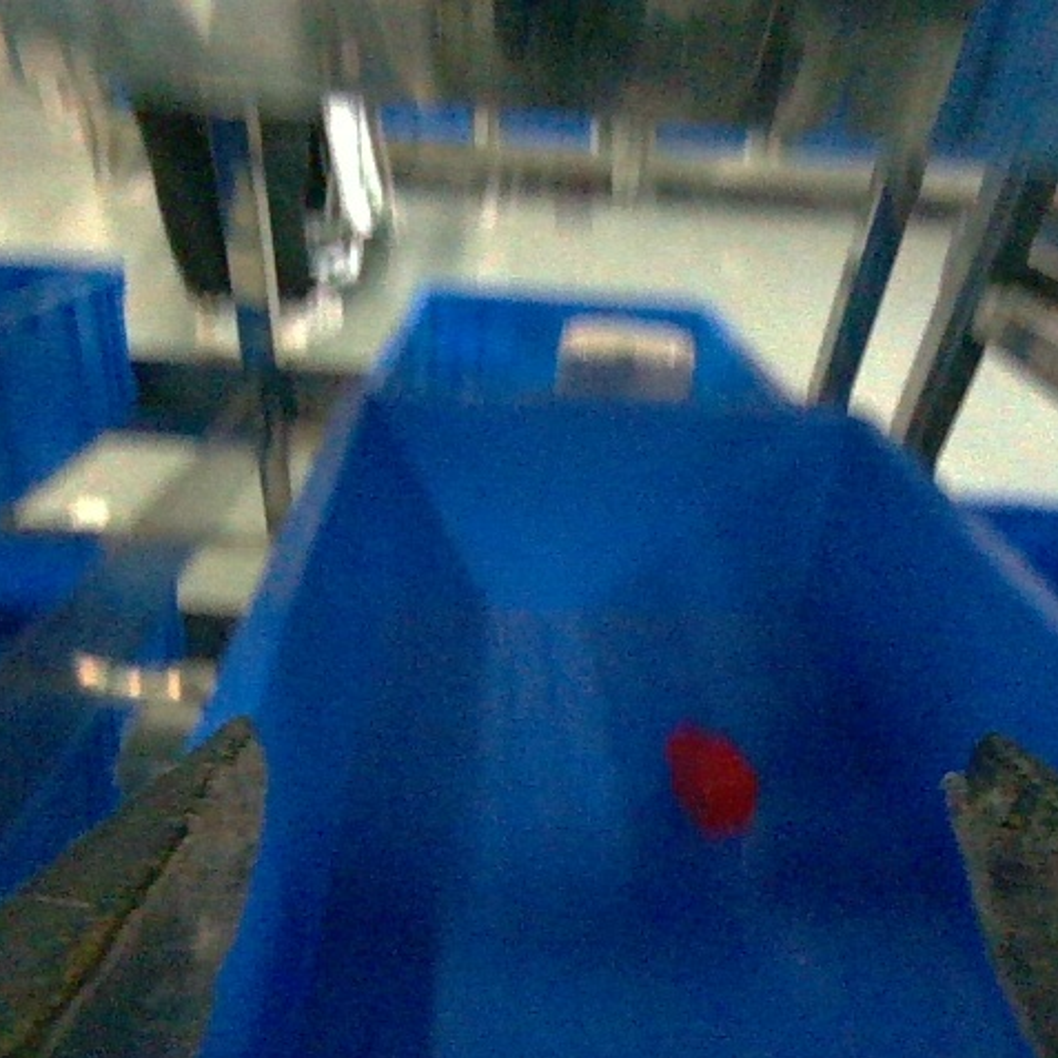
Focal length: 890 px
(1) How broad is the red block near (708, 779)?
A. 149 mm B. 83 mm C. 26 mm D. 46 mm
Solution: D
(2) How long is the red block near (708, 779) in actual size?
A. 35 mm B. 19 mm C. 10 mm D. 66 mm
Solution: D
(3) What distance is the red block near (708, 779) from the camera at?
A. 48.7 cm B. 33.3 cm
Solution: A
